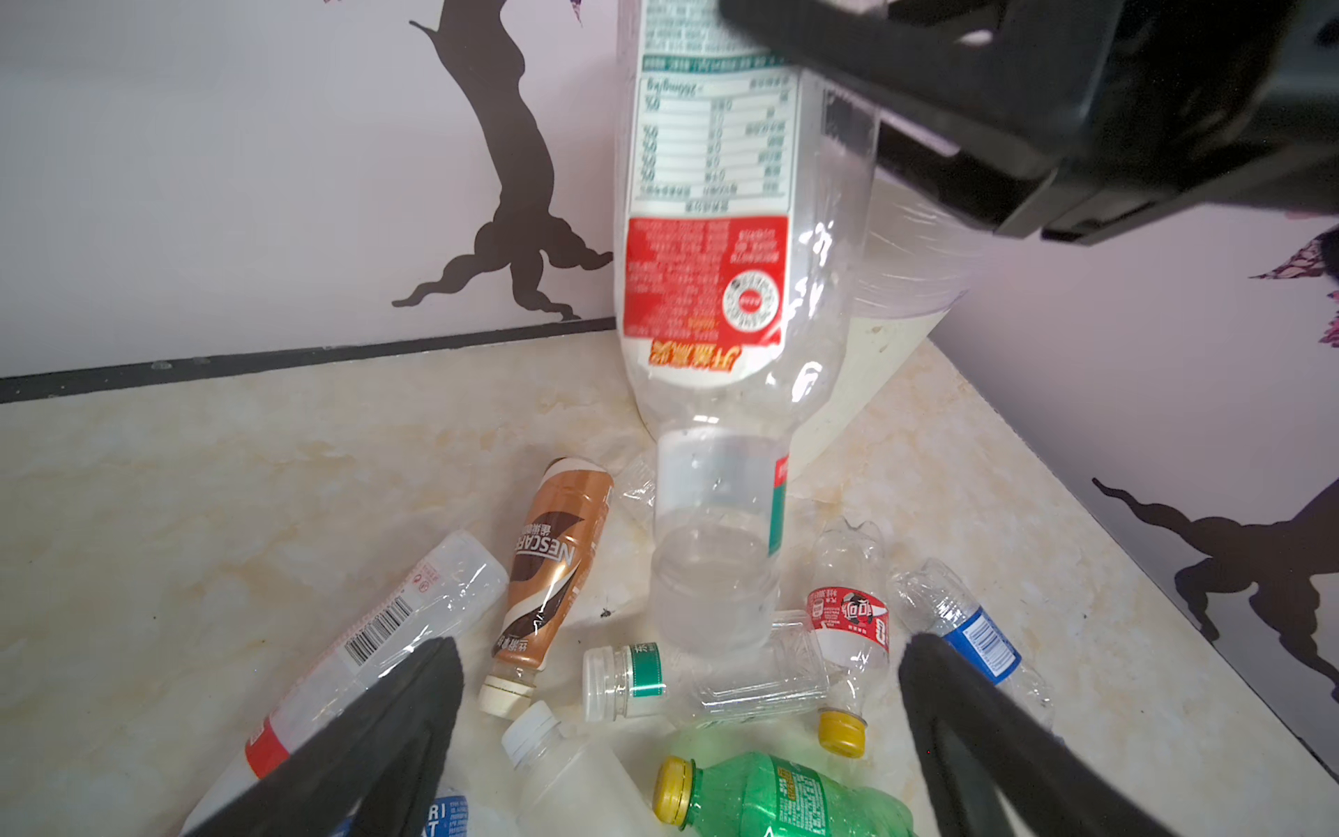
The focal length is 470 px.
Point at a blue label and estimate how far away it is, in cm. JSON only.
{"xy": [978, 640], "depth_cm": 35.9}
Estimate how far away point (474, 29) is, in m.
0.36
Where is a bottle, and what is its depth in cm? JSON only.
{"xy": [760, 794], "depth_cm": 26.9}
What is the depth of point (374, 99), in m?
0.36
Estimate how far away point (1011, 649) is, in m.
0.36
